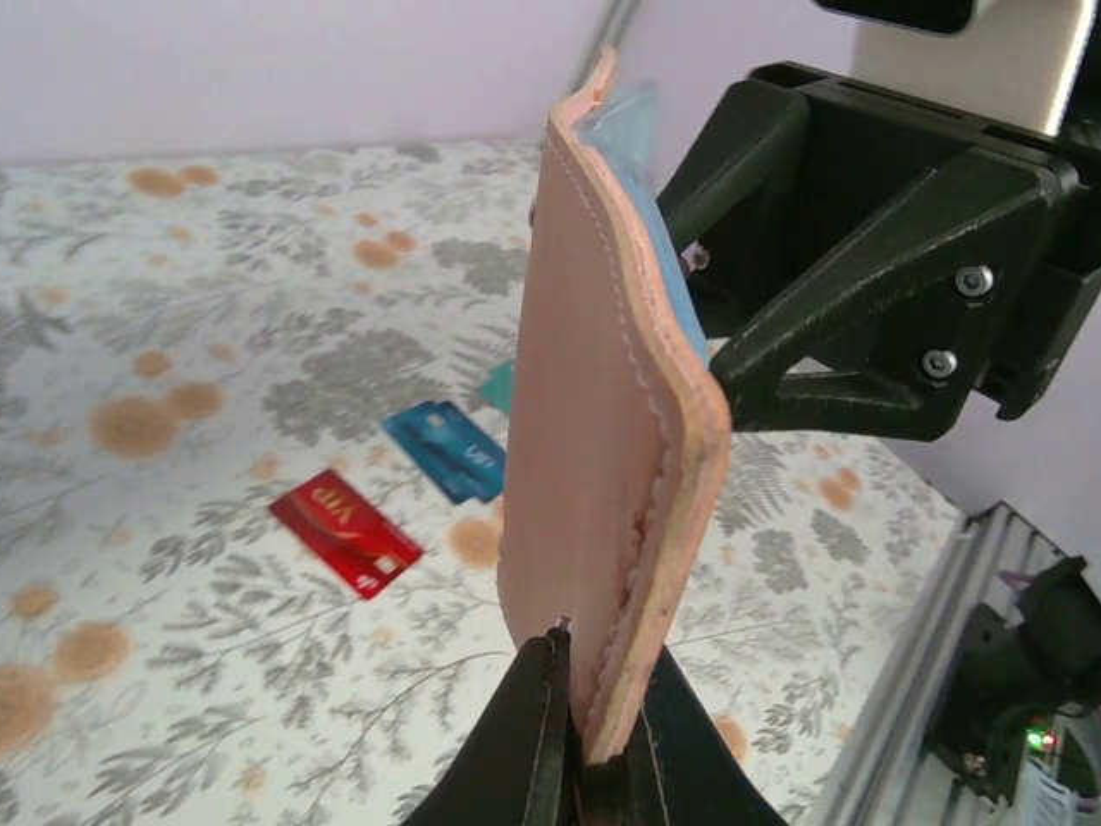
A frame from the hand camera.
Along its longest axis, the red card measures 0.08 metres.
